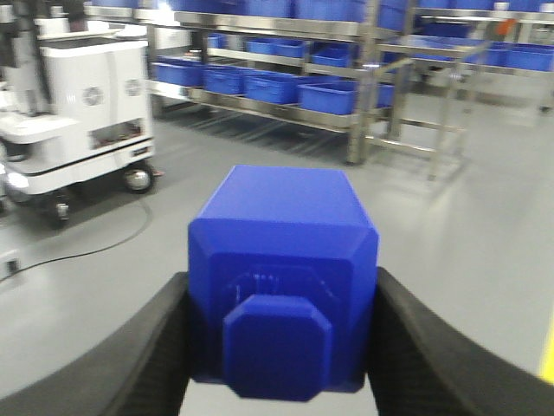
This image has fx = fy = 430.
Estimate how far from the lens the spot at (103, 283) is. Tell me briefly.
1.77 meters from the camera.
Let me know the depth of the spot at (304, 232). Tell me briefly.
Estimated at 0.11 meters.
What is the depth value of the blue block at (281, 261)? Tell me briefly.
0.10 meters or so.
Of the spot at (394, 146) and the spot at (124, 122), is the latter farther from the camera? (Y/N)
N
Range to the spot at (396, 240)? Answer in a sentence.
The depth is 2.08 meters.
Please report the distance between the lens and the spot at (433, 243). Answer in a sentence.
The camera is 2.06 meters from the spot at (433, 243).
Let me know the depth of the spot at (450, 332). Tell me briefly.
Looks like 0.09 meters.
